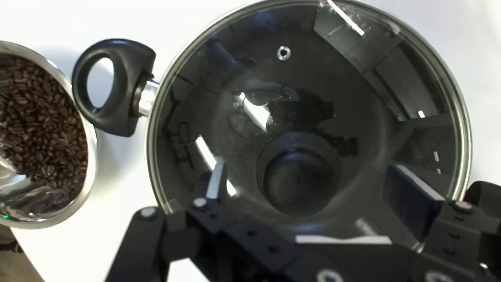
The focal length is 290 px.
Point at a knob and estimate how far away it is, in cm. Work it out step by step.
Position in the image: (300, 182)
Edges: (256, 174), (341, 174)
Apparent span = 341 - 256 = 85 px
Physical span ≈ 5.5 cm
Distance from the camera = focal length · physical span / apparent span = 290 · 5.5 / 85 = 18.8 cm
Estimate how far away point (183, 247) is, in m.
0.112
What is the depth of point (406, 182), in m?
0.139
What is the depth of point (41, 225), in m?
0.300
